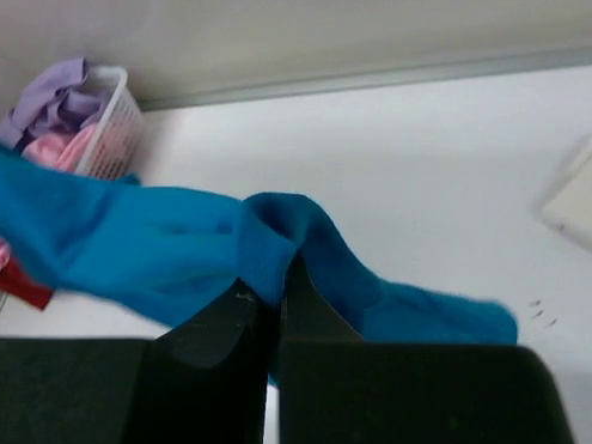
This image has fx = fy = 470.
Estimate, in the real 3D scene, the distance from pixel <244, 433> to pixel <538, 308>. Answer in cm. A string stretched from pixel <244, 433> to pixel <538, 308> would measure 46.0 cm.
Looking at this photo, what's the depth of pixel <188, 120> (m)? The camera is separated from pixel <188, 120> by 0.791 m.
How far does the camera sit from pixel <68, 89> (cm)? Pixel <68, 89> lies at roughly 73.2 cm from the camera.
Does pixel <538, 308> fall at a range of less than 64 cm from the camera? yes
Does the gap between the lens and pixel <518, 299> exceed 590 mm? no
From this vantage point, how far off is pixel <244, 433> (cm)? Pixel <244, 433> appears at a camera distance of 6.6 cm.
